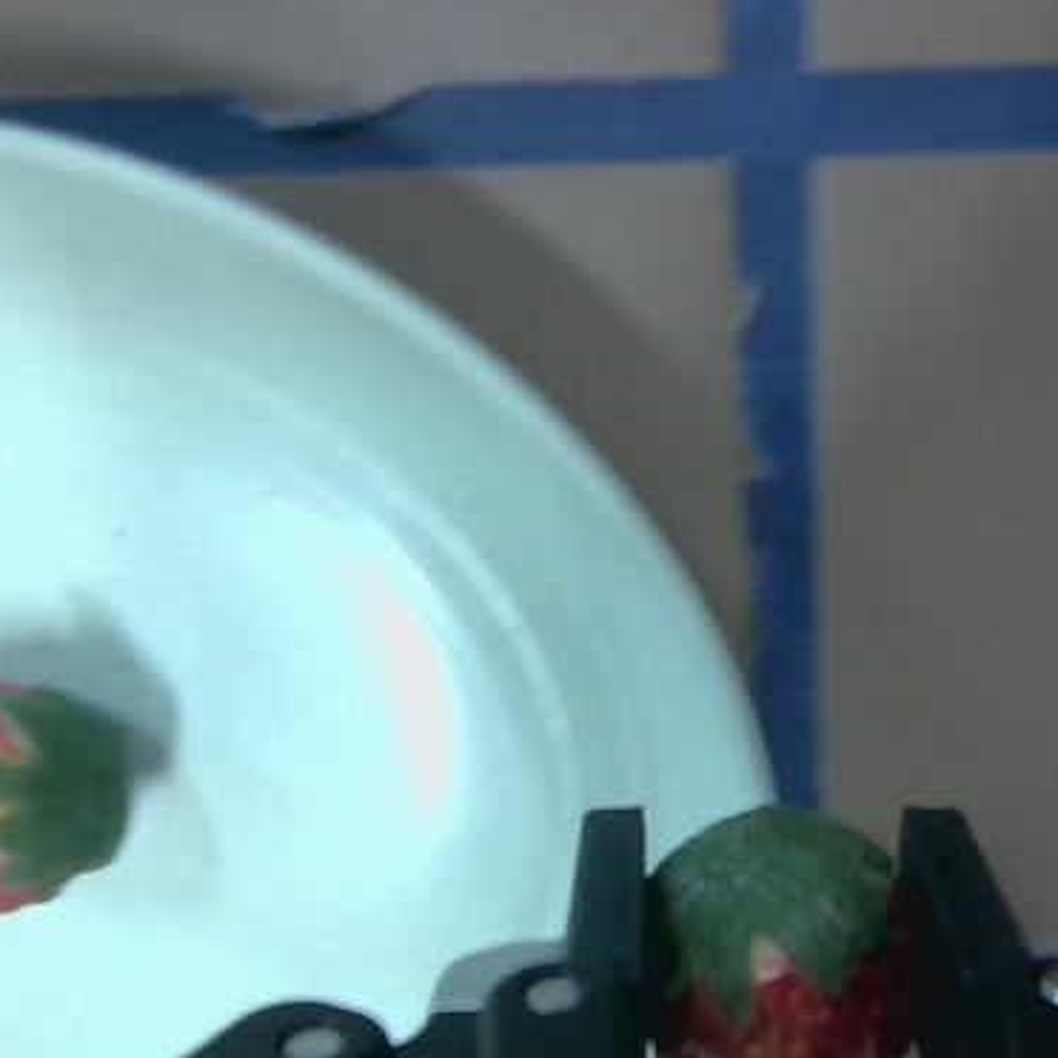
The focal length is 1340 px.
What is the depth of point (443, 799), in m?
0.192
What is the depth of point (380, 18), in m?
0.154
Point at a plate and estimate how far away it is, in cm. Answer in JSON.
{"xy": [109, 440], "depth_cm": 17.1}
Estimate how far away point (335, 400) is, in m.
0.161
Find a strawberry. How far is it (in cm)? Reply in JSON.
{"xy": [4, 779], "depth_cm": 17.2}
